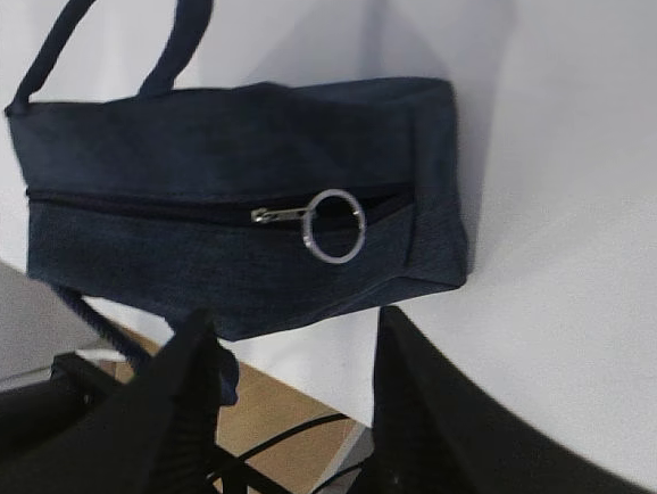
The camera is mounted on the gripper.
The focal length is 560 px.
Input: If you stood in front of the camera looking at it, would the looped navy handle be on your left?
Output: No.
Input: Panning which way, right or left, would bring the looped navy handle through the centre of the view before it exits?
Output: Left.
